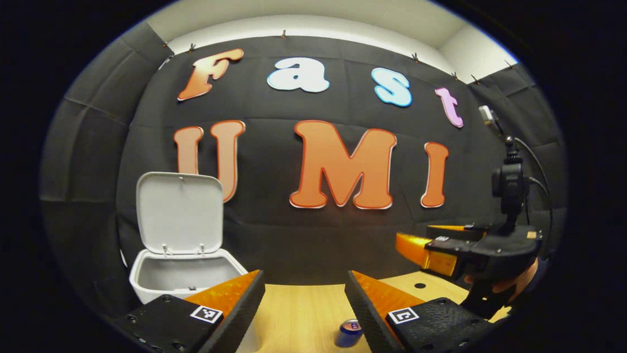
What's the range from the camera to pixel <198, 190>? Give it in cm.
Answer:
33.9
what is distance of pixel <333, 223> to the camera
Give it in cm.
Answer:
58.5
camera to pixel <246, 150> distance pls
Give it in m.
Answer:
0.558
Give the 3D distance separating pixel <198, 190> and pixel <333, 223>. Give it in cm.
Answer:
43.7
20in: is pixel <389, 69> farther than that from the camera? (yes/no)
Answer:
yes
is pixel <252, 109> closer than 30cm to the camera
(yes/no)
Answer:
no
